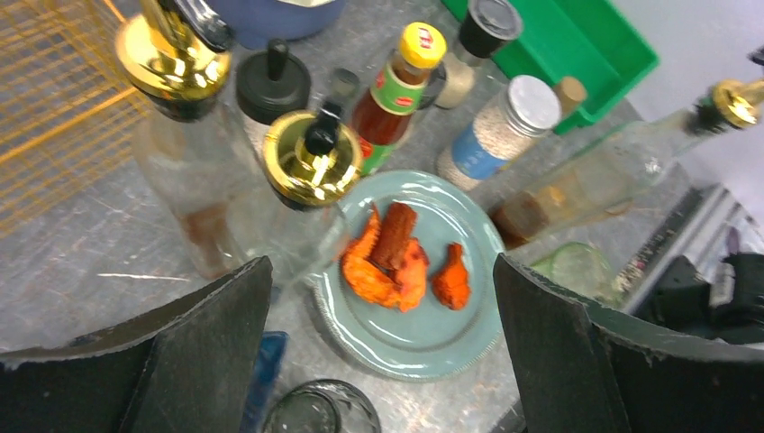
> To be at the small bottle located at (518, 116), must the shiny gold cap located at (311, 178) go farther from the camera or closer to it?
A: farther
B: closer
A
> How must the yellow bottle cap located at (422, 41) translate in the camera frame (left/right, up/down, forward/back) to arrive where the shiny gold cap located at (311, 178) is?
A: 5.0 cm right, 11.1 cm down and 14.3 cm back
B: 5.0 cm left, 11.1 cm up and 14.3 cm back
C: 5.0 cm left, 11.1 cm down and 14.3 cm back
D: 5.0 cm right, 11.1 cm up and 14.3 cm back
C
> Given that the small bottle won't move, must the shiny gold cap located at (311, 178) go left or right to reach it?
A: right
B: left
A
